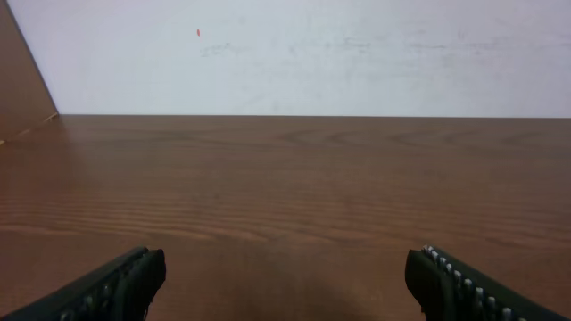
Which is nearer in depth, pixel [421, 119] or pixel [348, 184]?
pixel [348, 184]
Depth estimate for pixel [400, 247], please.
30.9 cm
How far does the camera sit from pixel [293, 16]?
52.0 cm
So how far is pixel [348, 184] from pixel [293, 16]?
32.3 cm
